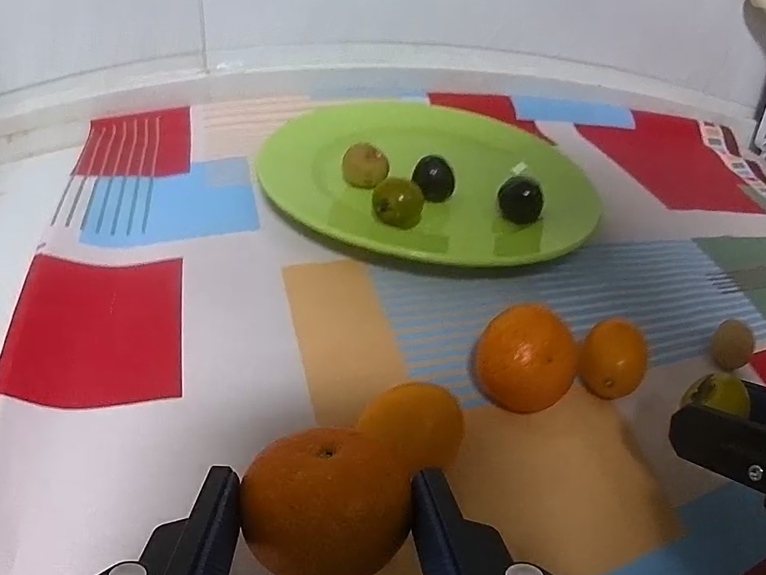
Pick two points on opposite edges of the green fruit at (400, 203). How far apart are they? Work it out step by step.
Physical size: about 2.7 cm
Edge pixels: (372, 197), (422, 208)
Size in the image = sqrt((422 - 372)^2 + (208 - 197)^2) = 51 px
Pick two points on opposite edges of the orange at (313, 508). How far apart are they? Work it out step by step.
Physical size: about 3.7 cm
Edge pixels: (240, 508), (410, 508)
Size in the image = 410 - 240 = 170 px
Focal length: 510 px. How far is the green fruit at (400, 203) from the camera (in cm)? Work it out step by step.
Distance from the camera = focal length * physical size / size in the image = 510 * 2.7 / 51 = 27.0 cm
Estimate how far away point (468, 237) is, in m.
0.265
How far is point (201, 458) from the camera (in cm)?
17.6
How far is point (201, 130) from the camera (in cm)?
36.7
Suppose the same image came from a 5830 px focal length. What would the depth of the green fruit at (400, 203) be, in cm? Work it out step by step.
Distance from the camera = focal length * physical size / size in the image = 5830 * 2.7 / 51 = 308.6 cm
